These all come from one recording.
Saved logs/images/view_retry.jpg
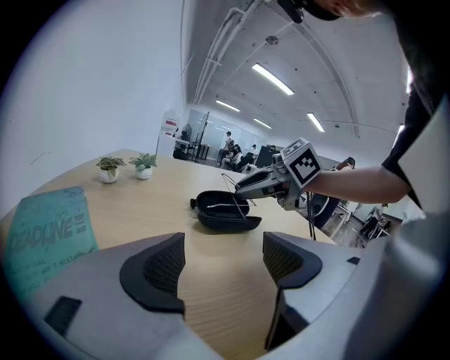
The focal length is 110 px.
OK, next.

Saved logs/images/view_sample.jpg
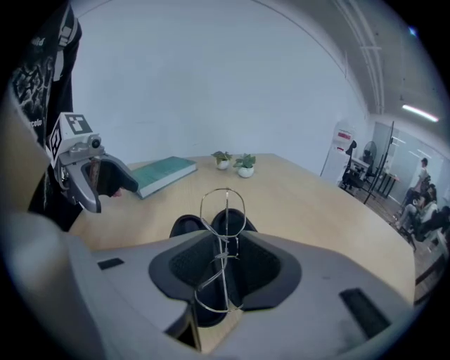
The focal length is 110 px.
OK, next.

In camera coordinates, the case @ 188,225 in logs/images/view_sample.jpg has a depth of 0.17 metres.
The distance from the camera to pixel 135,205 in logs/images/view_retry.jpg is 0.20 metres.
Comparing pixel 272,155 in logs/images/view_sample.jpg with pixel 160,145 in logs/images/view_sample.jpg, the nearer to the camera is pixel 160,145 in logs/images/view_sample.jpg.
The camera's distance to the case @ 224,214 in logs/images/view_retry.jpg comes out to 0.28 metres.
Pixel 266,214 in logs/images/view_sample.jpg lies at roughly 0.24 metres from the camera.
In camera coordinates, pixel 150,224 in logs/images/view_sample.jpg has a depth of 0.20 metres.
